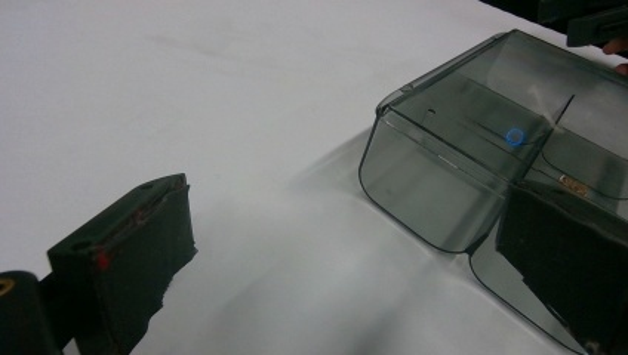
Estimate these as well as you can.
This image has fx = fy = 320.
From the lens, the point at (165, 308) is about 0.11m away.
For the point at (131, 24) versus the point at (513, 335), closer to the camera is the point at (513, 335).
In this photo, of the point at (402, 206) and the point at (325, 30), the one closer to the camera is the point at (402, 206).
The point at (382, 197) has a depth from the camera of 0.15m.
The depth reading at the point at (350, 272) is 0.13m.
